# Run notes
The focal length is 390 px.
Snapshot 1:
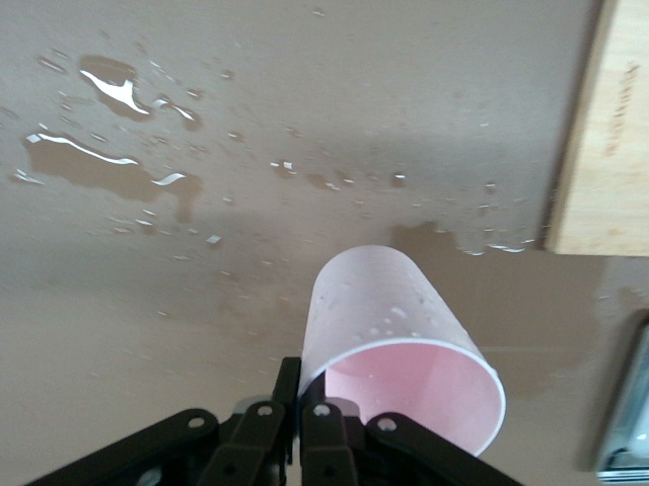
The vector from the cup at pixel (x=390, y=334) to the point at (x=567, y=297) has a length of 329 millimetres.
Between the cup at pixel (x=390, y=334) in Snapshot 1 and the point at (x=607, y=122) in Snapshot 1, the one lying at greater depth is the point at (x=607, y=122) in Snapshot 1.
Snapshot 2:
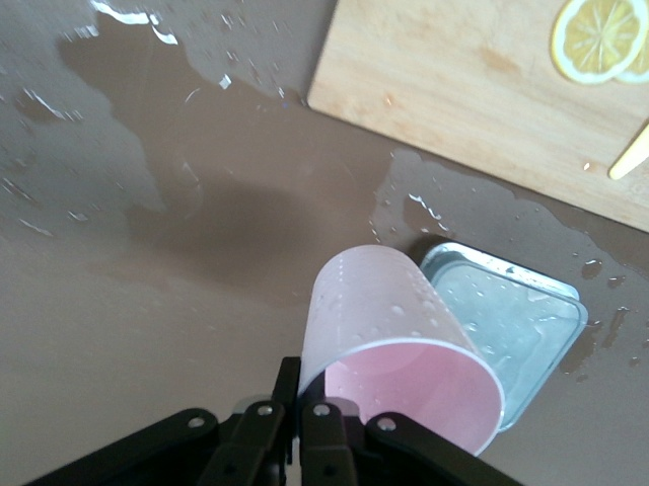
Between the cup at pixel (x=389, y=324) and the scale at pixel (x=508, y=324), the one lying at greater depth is the scale.
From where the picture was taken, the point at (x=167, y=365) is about 345 millimetres away.
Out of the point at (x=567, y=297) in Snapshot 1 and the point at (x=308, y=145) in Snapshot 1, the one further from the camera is the point at (x=567, y=297) in Snapshot 1.
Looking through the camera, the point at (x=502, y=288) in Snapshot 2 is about 299 millimetres away.
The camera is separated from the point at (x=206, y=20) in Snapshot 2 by 252 millimetres.
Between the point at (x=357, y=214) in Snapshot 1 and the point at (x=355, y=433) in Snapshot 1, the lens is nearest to the point at (x=355, y=433) in Snapshot 1.
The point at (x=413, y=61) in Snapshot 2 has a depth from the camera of 256 millimetres.
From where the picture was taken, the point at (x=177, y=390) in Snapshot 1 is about 335 millimetres away.
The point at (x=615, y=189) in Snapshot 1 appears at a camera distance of 327 millimetres.
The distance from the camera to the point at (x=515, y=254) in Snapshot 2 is 333 millimetres.
